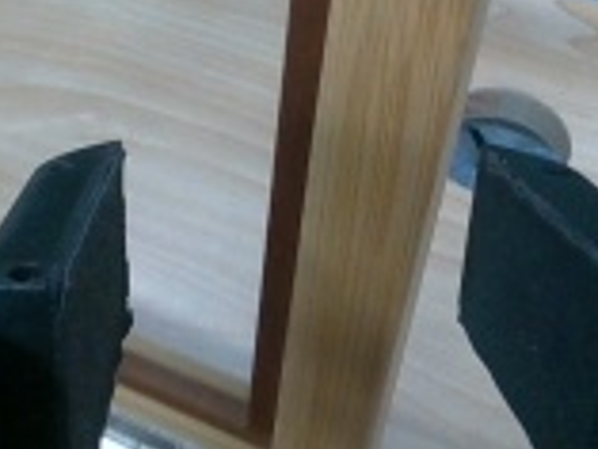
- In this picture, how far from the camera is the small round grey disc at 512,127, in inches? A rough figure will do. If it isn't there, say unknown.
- ~12 inches
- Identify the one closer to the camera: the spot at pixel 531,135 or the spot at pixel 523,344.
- the spot at pixel 523,344
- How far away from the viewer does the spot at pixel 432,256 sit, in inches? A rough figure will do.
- ~11 inches
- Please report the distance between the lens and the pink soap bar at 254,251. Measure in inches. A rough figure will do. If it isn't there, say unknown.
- unknown
